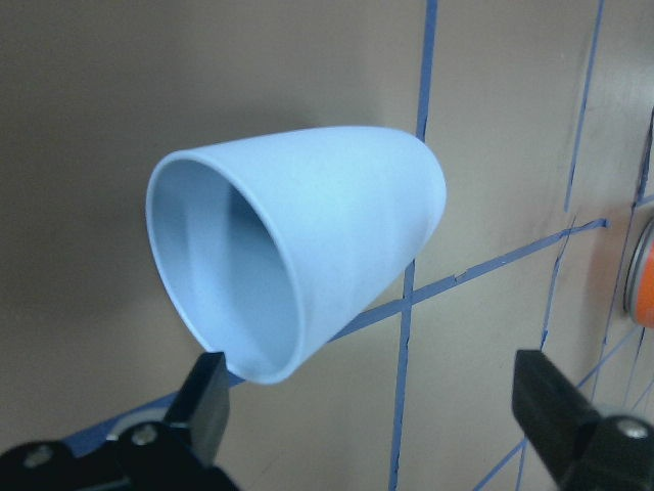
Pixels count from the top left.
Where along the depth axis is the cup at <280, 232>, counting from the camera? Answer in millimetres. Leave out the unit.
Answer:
131
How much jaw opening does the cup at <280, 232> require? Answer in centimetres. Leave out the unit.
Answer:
8
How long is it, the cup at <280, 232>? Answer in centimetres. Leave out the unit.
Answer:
11
